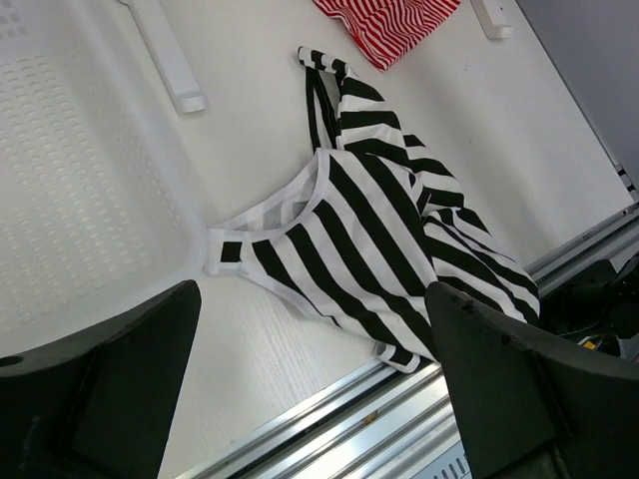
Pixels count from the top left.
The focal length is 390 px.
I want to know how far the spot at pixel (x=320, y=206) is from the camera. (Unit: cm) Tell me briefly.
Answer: It's 43.1 cm away.
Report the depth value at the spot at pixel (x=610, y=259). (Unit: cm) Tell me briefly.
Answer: 57.0 cm, roughly.
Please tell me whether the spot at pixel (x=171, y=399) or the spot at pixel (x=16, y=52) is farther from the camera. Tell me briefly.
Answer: Probably the spot at pixel (x=16, y=52).
